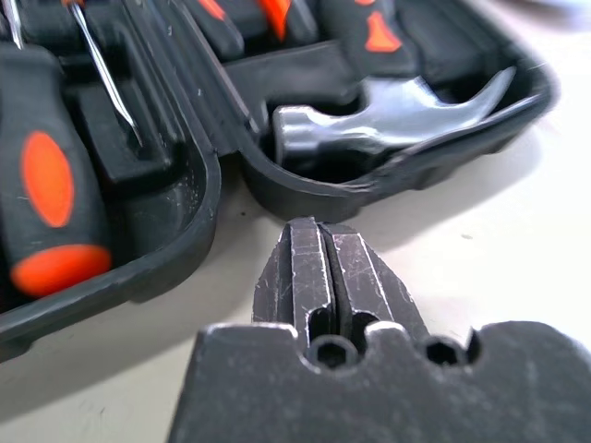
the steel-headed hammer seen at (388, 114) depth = 138 mm
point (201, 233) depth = 105 mm
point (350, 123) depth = 135 mm
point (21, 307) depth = 87 mm
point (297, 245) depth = 79 mm
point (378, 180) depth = 125 mm
